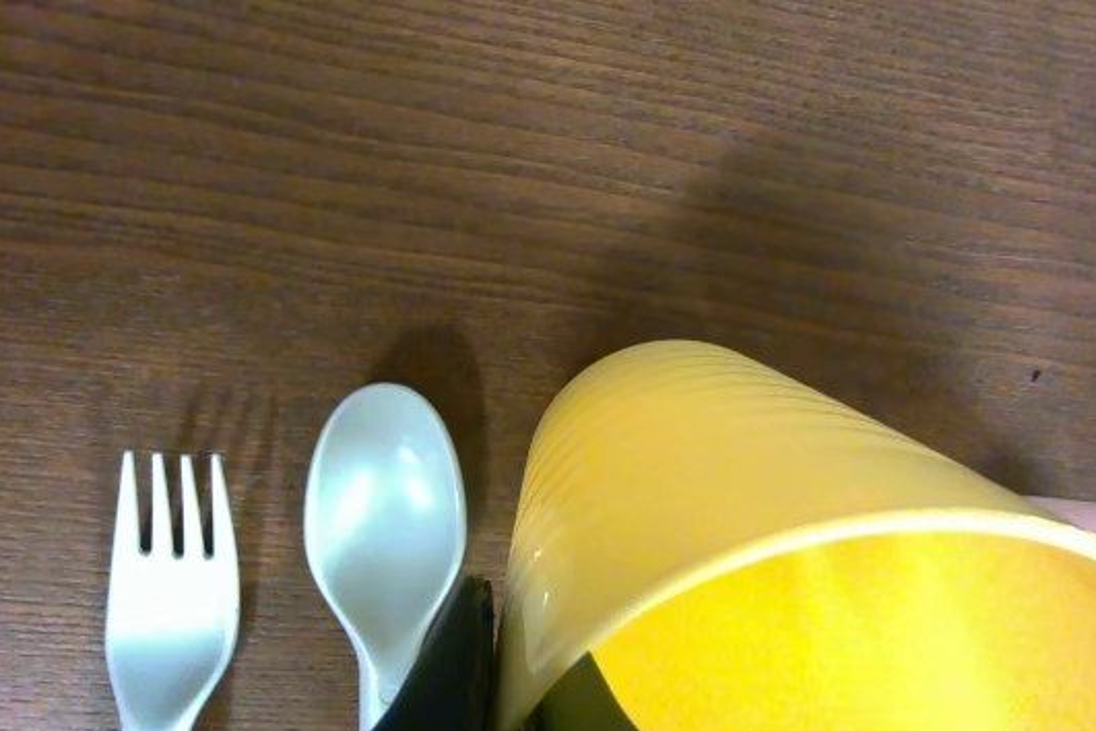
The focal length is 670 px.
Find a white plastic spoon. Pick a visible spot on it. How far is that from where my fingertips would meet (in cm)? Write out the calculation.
Where the fingertips would meet: pixel (506, 611), depth ≈ 9.5 cm
White plastic spoon: pixel (382, 498), depth ≈ 13.8 cm
Ahead = object depth − fingertip depth = 13.8 − 9.5 = 4.3 cm
Right of the fingertips ≈ -2.6 cm
Down from the fingertips ≈ -0.8 cm
Straight-line distance = √(ahead² + right² + down²) = √(4.3² + (-2.6)² + (-0.8)²) = 5.1 cm
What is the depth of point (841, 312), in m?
0.162
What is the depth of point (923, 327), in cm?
16.5
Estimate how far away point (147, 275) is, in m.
0.139
